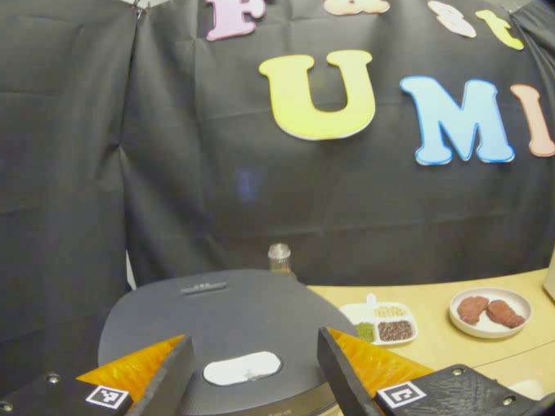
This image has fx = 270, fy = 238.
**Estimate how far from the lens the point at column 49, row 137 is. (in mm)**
Depth: 515 millimeters.

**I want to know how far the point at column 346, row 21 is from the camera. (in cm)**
It's about 67.9 centimeters away.

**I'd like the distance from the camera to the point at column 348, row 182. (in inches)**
Looks like 27.8 inches.

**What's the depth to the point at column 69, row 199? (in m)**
That's 0.566 meters.

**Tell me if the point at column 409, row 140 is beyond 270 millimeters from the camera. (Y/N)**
Y

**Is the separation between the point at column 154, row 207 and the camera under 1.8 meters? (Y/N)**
Y

